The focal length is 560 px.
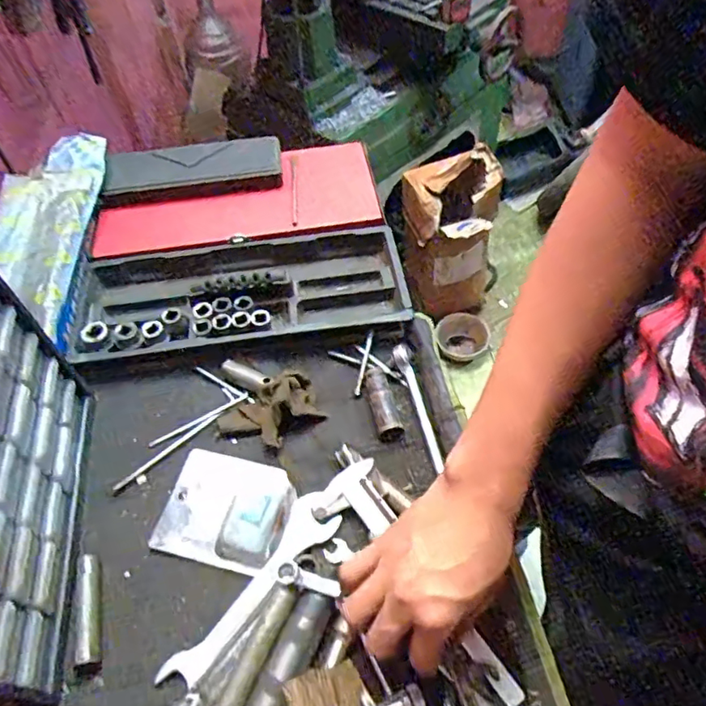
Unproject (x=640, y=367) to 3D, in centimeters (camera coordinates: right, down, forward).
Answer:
(16.9, 0.9, 32.8)

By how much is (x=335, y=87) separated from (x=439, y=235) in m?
0.408

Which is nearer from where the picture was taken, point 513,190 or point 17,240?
point 17,240

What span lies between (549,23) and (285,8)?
1.174 meters

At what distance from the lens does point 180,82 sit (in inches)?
73.86

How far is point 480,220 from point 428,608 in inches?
42.78

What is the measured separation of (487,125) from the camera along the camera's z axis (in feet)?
5.190

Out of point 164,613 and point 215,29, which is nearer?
point 164,613

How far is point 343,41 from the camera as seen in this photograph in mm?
1236

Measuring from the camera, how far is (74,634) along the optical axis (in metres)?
0.462

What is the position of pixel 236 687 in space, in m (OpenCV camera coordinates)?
(-0.090, 0.258, 0.432)

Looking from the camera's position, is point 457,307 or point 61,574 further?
point 457,307

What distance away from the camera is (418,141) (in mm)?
1420

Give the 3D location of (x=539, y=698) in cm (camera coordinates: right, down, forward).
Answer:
(13.7, 25.4, 41.2)

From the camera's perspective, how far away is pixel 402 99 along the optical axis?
1280 mm

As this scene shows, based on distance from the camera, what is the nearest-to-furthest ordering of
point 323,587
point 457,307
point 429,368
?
1. point 323,587
2. point 429,368
3. point 457,307

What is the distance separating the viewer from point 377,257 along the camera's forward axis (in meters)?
0.696

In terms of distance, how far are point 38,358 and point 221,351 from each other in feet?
0.582

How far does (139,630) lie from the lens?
47.5 cm

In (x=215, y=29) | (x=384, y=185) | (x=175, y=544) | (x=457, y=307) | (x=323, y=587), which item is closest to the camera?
(x=323, y=587)

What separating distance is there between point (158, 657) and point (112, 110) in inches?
44.80

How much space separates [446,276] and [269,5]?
72.5 cm

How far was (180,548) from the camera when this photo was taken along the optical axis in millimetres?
515
